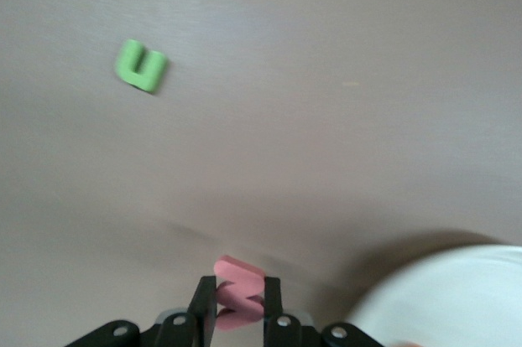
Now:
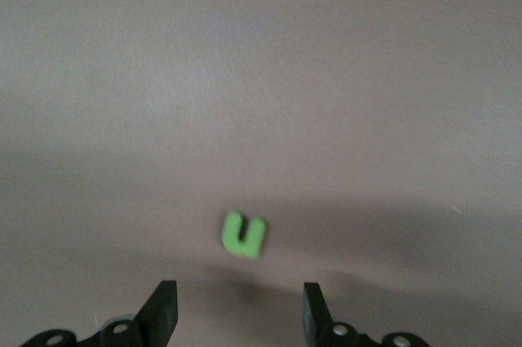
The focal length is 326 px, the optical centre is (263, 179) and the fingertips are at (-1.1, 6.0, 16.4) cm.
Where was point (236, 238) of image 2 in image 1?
[131, 69]
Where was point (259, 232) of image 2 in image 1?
[157, 66]
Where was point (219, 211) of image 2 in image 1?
[119, 39]
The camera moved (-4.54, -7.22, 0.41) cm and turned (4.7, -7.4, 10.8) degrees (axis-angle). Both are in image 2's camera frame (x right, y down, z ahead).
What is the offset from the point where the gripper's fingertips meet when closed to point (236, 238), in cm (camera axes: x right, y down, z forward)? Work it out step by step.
In image 1: (131, 69)
Lens distortion: small
Corrected for the turn = (131, 69) rotated by (-4.7, 7.4, -10.8) degrees = (165, 123)
Parallax in y = 123 - 238 = -115 px
Pixels from centre = 123 - 179 = -56 px
Depth = (focal length * move down - pixels from centre * move ahead) / parallax = (326 * (-7.22) - (-56) * 0.41) / (-115) = (-2353.72 - (-22.96)) / (-115) = -2330.76 / (-115) = 20.3 cm
Right of the camera = (x - centre x) * depth / focal length = (236 - 263) * 20.3 / 326 = -1.7 cm
Down from the camera = (y - centre y) * depth / focal length = (238 - 179) * 20.3 / 326 = 3.7 cm
Offset = (right, down, depth) - fingertips = (-1.7, 3.7, 20.3) - (-1.1, 6.0, 16.4) = (-0.6, -2.3, 3.9) cm
Between the fingers? no
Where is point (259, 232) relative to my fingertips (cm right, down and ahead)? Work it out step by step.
In image 1: (157, 66)
Lens distortion: small
Corrected for the turn = (157, 66) rotated by (-4.7, 7.4, -10.8) degrees = (188, 115)
Parallax in y = 115 - 232 = -117 px
Pixels from centre = 115 - 179 = -64 px
Depth = (focal length * move down - pixels from centre * move ahead) / parallax = (326 * (-7.22) - (-64) * 0.41) / (-117) = (-2353.72 - (-26.24)) / (-117) = -2327.48 / (-117) = 19.9 cm
Right of the camera = (x - centre x) * depth / focal length = (259 - 263) * 19.9 / 326 = -0.2 cm
Down from the camera = (y - centre y) * depth / focal length = (232 - 179) * 19.9 / 326 = 3.2 cm
Offset = (right, down, depth) - fingertips = (-0.2, 3.2, 19.9) - (-1.1, 6.0, 16.4) = (0.9, -2.8, 3.5) cm
Between the fingers? no
